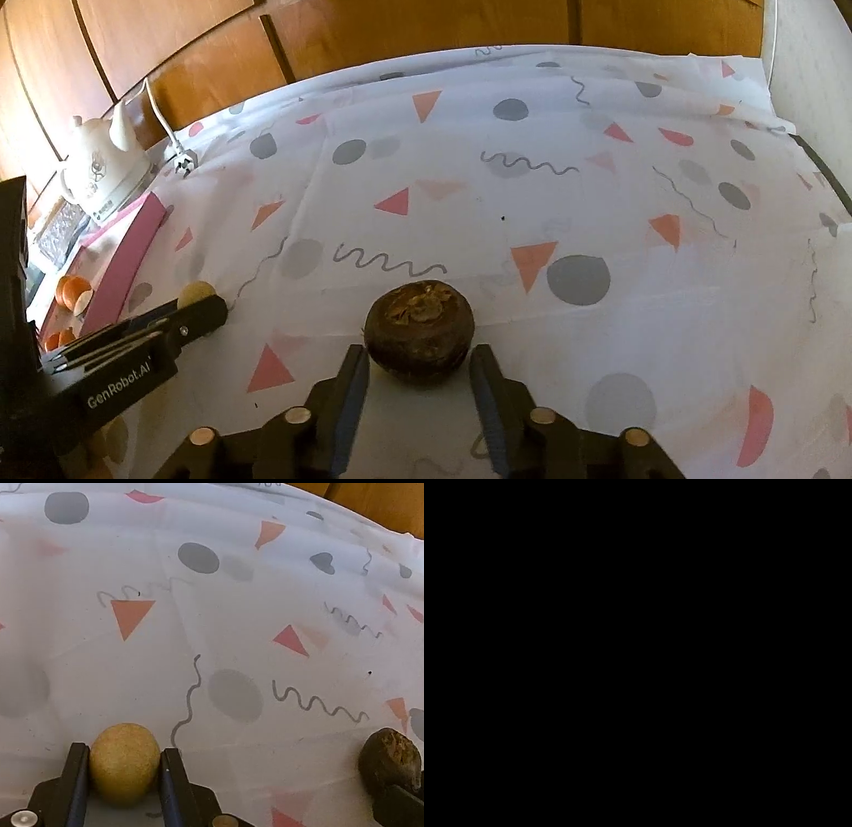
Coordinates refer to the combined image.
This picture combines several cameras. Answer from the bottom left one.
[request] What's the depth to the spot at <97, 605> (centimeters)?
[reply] 17.0cm.
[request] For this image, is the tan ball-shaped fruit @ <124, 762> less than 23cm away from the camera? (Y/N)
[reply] Y.
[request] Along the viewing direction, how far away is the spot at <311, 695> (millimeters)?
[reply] 190mm.
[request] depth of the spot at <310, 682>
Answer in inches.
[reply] 7.7in.
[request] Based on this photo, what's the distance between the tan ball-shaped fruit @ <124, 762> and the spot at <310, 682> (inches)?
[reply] 5.1in.
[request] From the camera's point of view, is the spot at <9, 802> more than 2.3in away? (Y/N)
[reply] Y.
